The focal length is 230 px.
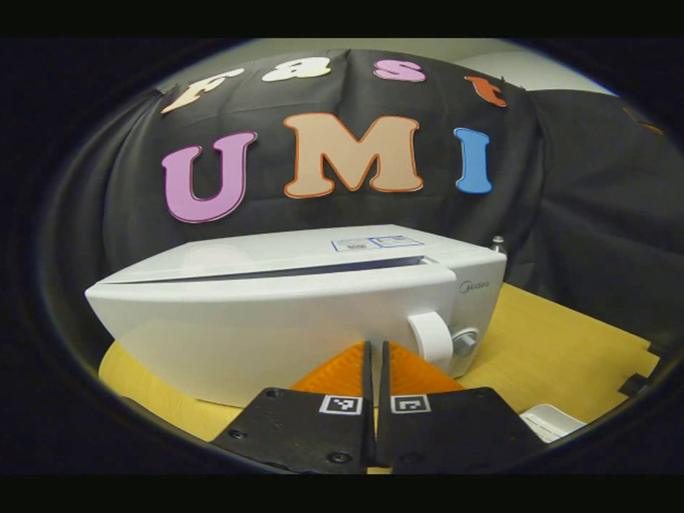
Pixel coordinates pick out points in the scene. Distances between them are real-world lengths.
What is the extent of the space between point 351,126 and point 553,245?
0.82 meters

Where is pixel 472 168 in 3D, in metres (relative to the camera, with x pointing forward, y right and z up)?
(0.582, 0.397, 0.323)

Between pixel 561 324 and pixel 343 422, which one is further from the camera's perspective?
pixel 561 324

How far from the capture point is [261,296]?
0.447 feet

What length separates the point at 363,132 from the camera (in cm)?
52.3

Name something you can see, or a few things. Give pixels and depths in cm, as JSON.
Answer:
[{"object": "closed white microwave oven", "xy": [291, 313], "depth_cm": 14.1}]

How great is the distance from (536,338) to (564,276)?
0.54 meters

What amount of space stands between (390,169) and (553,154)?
0.66 meters

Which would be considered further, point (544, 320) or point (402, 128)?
point (402, 128)

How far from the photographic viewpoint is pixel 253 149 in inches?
19.29

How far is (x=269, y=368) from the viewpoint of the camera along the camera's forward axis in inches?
6.19

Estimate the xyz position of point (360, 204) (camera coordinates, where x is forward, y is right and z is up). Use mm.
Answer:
(577, 47, 155)

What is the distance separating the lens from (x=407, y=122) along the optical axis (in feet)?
1.73

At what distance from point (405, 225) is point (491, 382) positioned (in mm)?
501

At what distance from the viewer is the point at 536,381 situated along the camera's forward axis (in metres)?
0.19

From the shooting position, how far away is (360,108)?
0.50 m

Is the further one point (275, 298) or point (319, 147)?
point (319, 147)

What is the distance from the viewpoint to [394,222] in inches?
24.03
